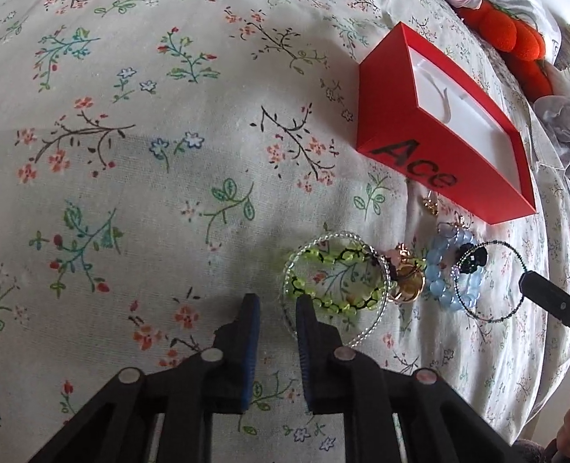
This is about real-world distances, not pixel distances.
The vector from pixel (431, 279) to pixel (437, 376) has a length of 120 mm.
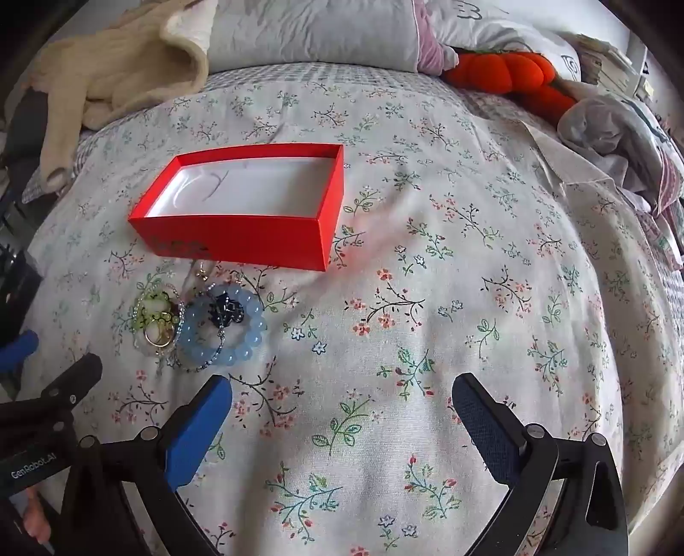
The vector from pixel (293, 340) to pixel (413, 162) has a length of 247 mm.
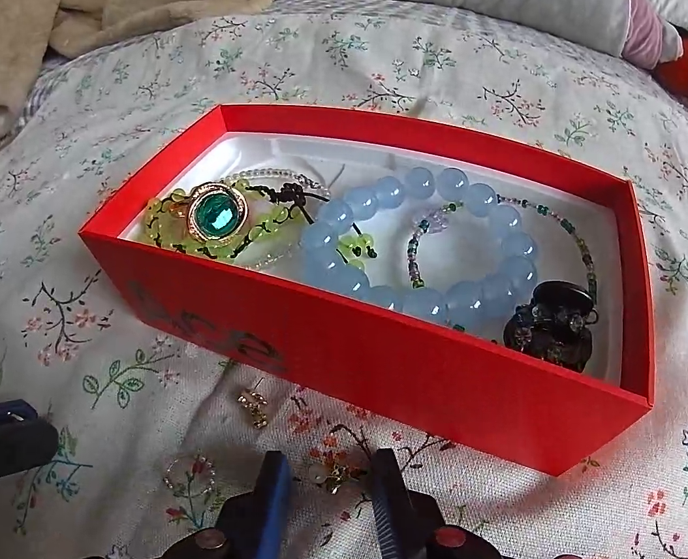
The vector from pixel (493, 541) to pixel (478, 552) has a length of 41 mm.
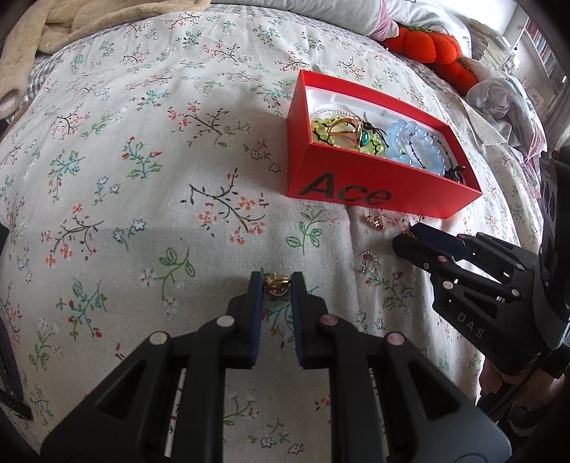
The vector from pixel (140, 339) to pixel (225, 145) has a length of 146 mm.
